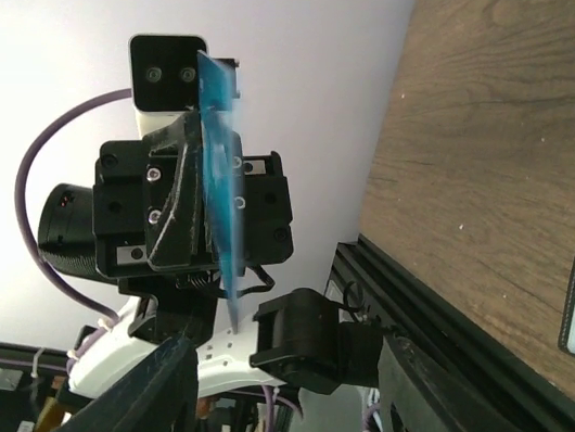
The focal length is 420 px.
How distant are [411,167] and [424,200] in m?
0.06

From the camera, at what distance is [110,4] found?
60.9 cm

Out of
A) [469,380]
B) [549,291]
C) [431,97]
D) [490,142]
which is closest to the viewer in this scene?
[549,291]

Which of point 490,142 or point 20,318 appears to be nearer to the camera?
point 490,142

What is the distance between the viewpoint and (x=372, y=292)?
1.785 ft

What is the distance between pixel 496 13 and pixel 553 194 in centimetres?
21.1

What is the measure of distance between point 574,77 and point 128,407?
1.135ft

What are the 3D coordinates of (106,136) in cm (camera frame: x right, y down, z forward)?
(-27.9, -12.3, 64.6)

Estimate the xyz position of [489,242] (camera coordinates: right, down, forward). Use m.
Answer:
(0.167, 0.022, 0.349)

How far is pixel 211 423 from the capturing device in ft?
4.50

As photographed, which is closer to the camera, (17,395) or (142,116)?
(142,116)

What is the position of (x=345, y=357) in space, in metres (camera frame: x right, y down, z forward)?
(0.055, 0.135, 0.407)

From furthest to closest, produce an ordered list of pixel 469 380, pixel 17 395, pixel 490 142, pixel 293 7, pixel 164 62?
pixel 17 395, pixel 293 7, pixel 490 142, pixel 469 380, pixel 164 62

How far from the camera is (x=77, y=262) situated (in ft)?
0.94

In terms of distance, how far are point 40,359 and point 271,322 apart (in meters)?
0.49

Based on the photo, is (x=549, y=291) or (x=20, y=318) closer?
(x=549, y=291)

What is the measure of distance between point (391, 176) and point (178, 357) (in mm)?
520

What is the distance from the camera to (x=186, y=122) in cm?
14.7

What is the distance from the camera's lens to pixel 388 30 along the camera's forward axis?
67.7 centimetres

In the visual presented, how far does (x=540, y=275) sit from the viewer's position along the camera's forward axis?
29.0cm

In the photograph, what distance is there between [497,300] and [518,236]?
0.170 ft

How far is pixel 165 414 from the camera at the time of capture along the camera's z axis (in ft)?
0.25

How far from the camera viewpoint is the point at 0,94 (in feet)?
2.01
